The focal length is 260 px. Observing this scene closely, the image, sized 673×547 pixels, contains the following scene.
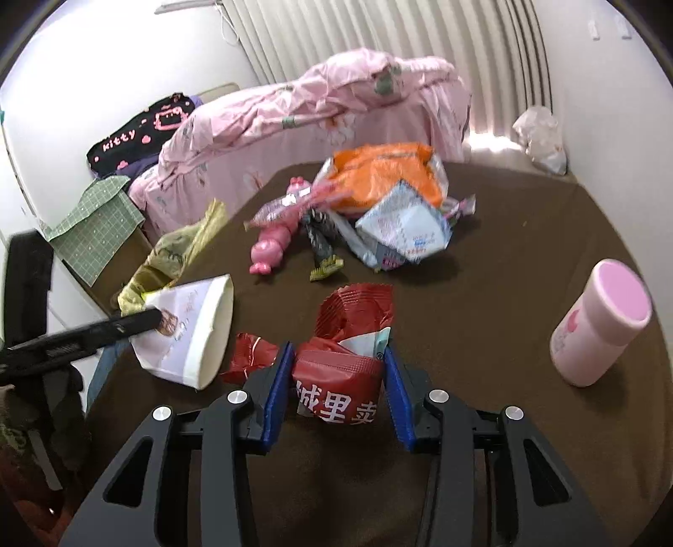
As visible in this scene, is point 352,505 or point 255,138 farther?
point 255,138

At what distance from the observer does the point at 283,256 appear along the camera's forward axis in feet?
0.84

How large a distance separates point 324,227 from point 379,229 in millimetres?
60

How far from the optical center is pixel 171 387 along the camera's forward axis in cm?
16.8

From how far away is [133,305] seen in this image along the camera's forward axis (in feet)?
0.95

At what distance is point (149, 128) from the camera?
1333 millimetres

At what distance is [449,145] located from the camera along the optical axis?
46.4 centimetres

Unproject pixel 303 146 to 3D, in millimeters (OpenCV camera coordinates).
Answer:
(-77, -312, 536)

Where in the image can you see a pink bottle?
(597, 328)

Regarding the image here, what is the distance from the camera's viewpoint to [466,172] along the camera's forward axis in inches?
12.51

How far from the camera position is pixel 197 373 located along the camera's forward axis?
14.6 centimetres

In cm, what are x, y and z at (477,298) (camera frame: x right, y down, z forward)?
(10.4, 1.2, 17.4)

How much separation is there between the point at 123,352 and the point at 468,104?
1.69m

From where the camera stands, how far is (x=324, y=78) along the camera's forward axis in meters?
0.43

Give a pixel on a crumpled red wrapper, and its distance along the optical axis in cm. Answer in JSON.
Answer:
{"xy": [341, 370], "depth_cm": 10.0}

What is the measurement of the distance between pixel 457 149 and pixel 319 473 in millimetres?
662

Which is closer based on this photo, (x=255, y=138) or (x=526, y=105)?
(x=255, y=138)

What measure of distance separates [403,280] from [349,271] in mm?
47

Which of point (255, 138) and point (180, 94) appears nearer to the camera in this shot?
point (255, 138)
